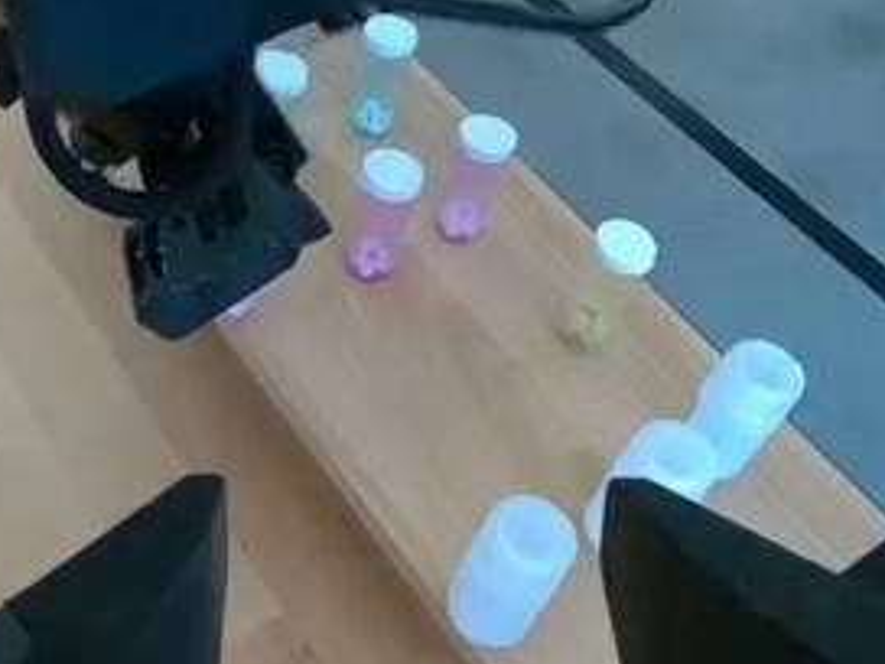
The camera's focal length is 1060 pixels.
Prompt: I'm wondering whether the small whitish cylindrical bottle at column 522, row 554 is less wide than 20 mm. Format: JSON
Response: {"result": false}

